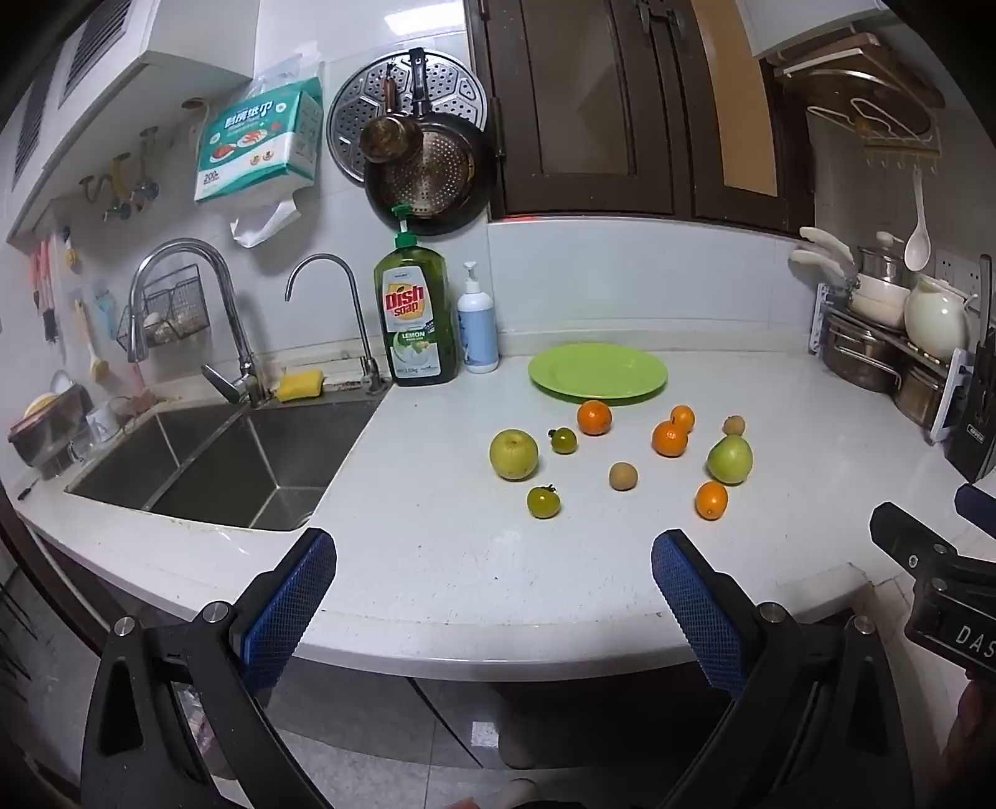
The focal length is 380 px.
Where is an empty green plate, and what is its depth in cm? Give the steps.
Pixel: (598, 372)
Edge pixels: (527, 369), (668, 376)
Size in pixels = sqrt((668 - 527)**2 + (376 - 369)**2) = 141 px
Actual size ~ 22.0 cm
Distance from the camera = focal length * actual size / size in pixels = 380 * 22.0 / 141 = 59.3 cm
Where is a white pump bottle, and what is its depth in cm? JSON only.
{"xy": [478, 327], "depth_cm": 60.4}
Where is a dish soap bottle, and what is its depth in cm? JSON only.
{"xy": [416, 312], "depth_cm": 55.8}
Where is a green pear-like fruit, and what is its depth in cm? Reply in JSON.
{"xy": [730, 459], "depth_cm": 32.3}
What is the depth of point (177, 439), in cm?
77.5
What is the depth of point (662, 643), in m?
0.21
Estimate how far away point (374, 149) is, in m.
0.45
